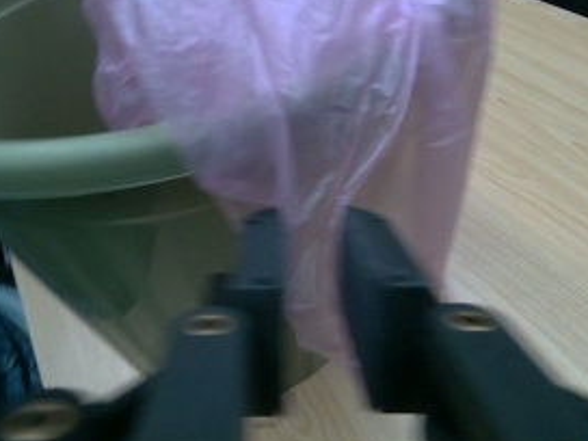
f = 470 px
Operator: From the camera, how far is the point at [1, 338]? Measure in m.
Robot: Looks like 0.318 m.
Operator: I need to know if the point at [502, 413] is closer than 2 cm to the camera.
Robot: no
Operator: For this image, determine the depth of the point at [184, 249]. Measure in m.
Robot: Roughly 0.131 m from the viewpoint.
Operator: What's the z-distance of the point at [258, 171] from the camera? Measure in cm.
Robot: The point at [258, 171] sits about 9.8 cm away.
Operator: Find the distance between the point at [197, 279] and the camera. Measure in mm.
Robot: I'd say 151 mm.
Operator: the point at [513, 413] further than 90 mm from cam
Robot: no
